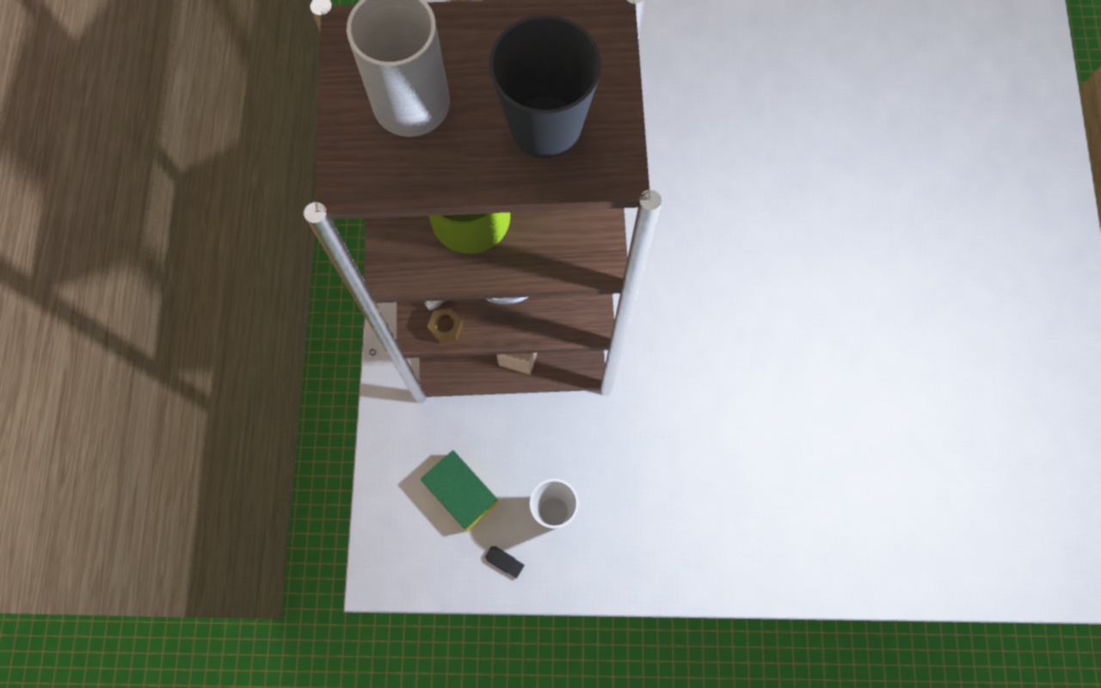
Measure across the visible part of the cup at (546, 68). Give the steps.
Physical size ≈ 10.8 cm
Endpoints: (528, 17), (574, 145)
Size in the image = √((574 − 528)² + (145 − 17)²) = 136 px
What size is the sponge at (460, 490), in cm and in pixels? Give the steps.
Physical size ≈ 10.2 cm
Endpoints: (436, 464), (483, 516)
Size in the image = √((483 − 436)² + (516 − 464)²) = 70 px
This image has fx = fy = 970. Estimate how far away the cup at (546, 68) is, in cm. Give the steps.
Distance from the camera = focal length × physical size / size in the image = 970 × 10.8 / 136 = 77.0 cm
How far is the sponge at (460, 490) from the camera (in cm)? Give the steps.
Distance from the camera = focal length × physical size / size in the image = 970 × 10.2 / 70 = 141.3 cm
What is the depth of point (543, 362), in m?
1.478
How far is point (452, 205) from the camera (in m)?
0.818
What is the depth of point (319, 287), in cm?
251.7
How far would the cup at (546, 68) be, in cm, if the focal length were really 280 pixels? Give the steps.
Distance from the camera = focal length × physical size / size in the image = 280 × 10.8 / 136 = 22.2 cm
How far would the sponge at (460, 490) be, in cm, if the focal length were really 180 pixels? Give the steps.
Distance from the camera = focal length × physical size / size in the image = 180 × 10.2 / 70 = 26.2 cm
